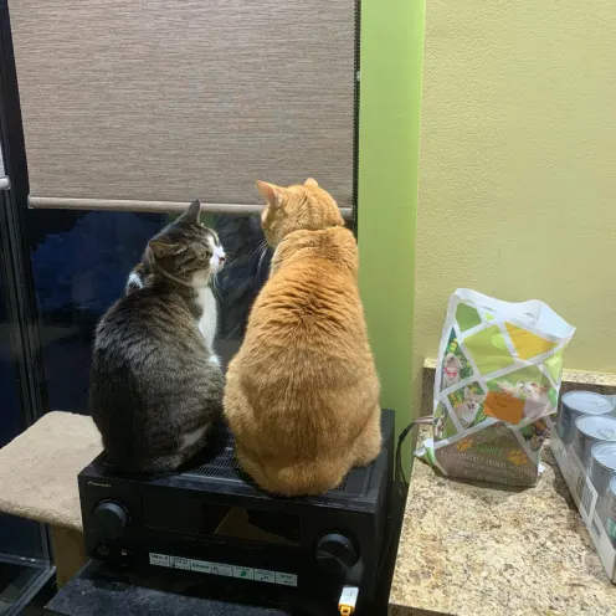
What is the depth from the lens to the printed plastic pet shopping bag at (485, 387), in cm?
98.1
